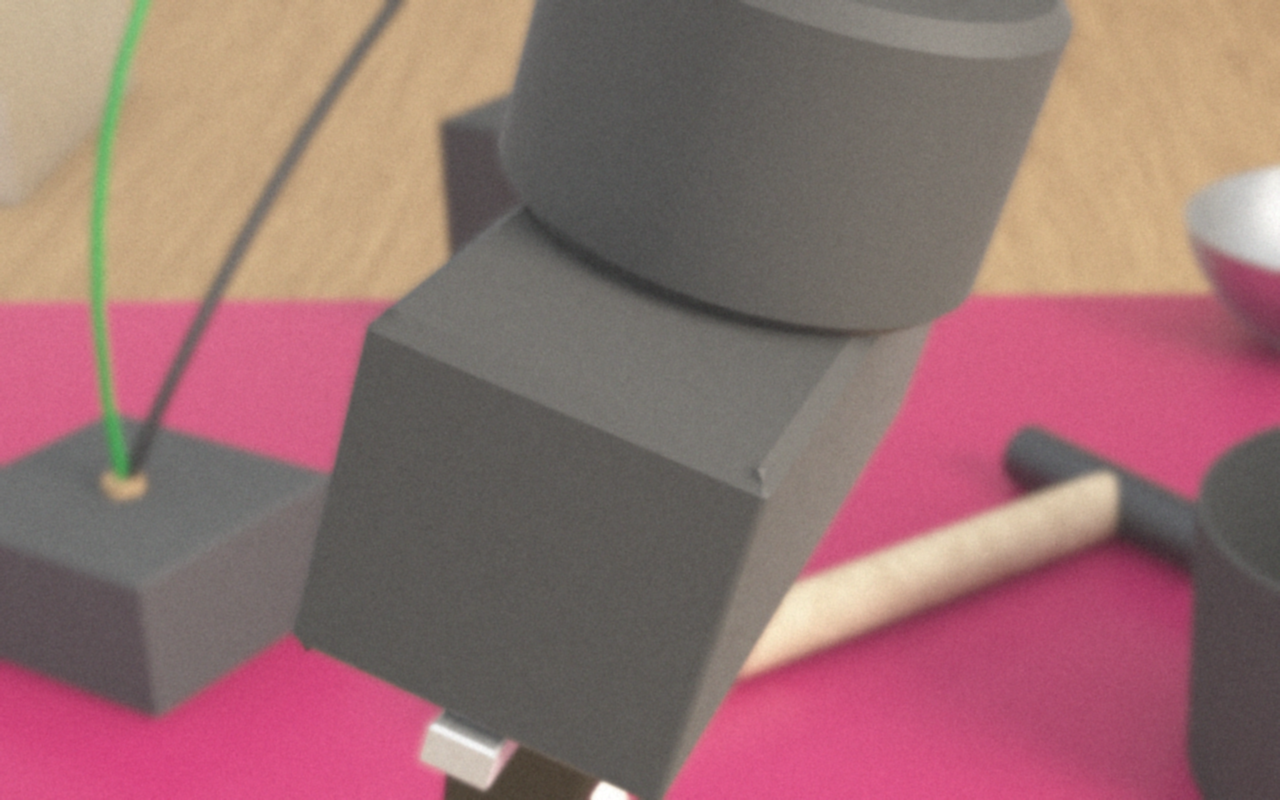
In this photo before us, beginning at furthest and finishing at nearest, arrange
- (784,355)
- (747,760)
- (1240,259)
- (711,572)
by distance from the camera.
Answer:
1. (1240,259)
2. (747,760)
3. (784,355)
4. (711,572)

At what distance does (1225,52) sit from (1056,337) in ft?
10.469

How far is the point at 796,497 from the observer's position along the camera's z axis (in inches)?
10.78

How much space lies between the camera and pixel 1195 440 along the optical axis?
99.2 centimetres

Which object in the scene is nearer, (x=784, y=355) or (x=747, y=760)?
(x=784, y=355)

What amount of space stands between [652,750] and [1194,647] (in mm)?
507

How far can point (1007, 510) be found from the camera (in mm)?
881

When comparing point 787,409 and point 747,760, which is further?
point 747,760

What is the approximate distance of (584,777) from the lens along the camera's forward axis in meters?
0.307

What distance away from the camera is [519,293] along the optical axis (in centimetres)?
26.8

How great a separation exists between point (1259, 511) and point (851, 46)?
1.860ft

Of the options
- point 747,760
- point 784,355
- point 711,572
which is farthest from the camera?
point 747,760

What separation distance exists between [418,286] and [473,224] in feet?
2.658

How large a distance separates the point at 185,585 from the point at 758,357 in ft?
1.863

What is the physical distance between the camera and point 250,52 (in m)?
4.362

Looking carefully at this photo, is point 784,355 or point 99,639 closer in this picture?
point 784,355

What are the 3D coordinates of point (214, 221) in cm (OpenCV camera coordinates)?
(-65.1, -27.3, 346.1)

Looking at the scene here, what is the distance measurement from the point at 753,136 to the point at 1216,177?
334.9 centimetres

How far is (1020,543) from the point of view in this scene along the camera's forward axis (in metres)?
0.872

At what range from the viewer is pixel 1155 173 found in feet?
11.510

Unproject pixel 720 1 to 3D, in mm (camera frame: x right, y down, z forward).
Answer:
(9, -45, 258)

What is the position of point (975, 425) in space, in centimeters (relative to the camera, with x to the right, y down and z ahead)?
(15.0, 1.1, 101.4)

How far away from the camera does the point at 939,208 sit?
0.898ft
